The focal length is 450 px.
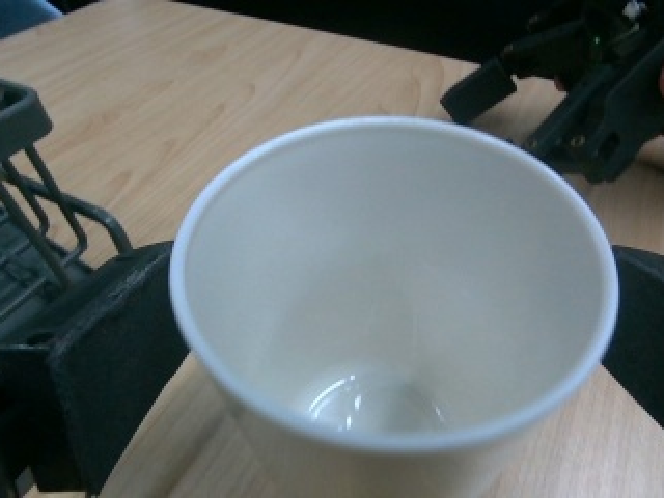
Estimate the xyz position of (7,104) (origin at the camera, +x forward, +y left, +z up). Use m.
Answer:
(0.121, 0.086, 0.038)

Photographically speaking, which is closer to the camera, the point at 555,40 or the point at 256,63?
the point at 555,40

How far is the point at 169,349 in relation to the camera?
8.5cm

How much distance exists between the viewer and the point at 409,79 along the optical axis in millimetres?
328

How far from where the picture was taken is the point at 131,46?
38.1cm

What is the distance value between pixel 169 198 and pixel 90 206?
97 millimetres

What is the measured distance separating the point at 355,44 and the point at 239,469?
13.09 inches

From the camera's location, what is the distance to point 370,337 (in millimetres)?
139

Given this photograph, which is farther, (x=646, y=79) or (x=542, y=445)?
(x=646, y=79)

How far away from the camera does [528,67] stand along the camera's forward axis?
0.24 metres

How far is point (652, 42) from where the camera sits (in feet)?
0.56

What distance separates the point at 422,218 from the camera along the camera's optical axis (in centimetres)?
10.2

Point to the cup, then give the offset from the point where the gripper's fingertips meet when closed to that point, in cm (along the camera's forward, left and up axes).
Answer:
(395,258), offset (0.0, -0.3, 0.5)

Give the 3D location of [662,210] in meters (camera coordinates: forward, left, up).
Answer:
(0.223, -0.169, 0.020)

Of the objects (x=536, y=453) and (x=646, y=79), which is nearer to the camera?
(x=536, y=453)

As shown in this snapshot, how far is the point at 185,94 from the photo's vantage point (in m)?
0.32

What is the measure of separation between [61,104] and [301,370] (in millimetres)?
292

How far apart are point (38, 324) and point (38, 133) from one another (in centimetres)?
7.5
